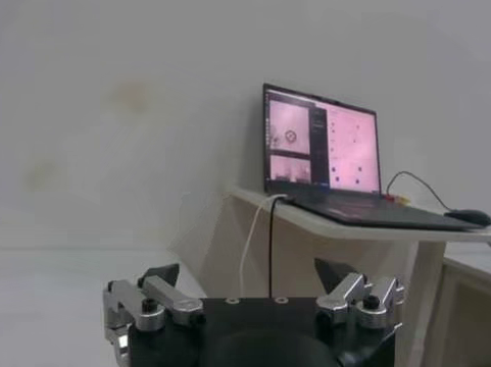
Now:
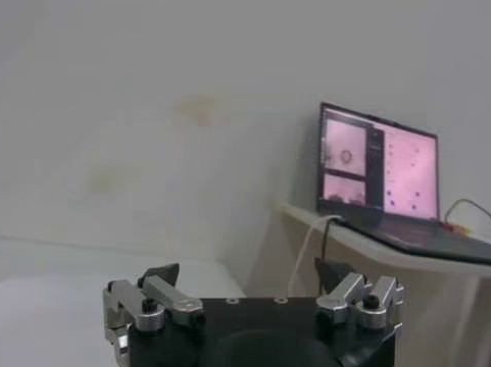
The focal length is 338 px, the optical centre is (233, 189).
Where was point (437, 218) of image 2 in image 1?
[379, 191]
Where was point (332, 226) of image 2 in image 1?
[277, 205]
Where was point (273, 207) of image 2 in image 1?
[221, 191]
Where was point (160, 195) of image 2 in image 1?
[102, 187]
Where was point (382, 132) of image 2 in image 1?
[324, 110]
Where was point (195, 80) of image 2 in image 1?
[130, 63]
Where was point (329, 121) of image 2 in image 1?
[272, 102]
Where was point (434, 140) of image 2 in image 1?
[373, 116]
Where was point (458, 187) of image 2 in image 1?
[397, 161]
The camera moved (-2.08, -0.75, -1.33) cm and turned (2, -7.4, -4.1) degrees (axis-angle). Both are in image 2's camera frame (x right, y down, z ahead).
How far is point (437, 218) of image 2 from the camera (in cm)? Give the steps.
Match in image 1: (379, 191)
Lens distortion: small
With the camera's turn undone = (379, 191) rotated by (-2, 7.4, 4.1) degrees = (433, 216)
Disparity in x = 433 - 437 = -4 px, too small to triangulate
Estimated depth ≈ 84.4 cm
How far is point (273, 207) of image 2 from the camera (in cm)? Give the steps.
Match in image 1: (221, 191)
Lens distortion: small
With the camera's turn undone = (221, 191) rotated by (-2, 7.4, 4.1) degrees = (264, 204)
Disparity in x = 264 - 273 = -9 px, too small to triangulate
Estimated depth ≈ 81.3 cm
